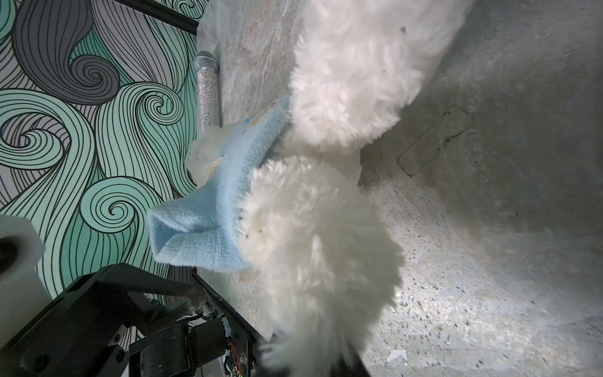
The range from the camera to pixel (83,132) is 20.8 inches.
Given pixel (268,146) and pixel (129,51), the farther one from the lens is pixel (129,51).
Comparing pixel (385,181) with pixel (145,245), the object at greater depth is pixel (145,245).
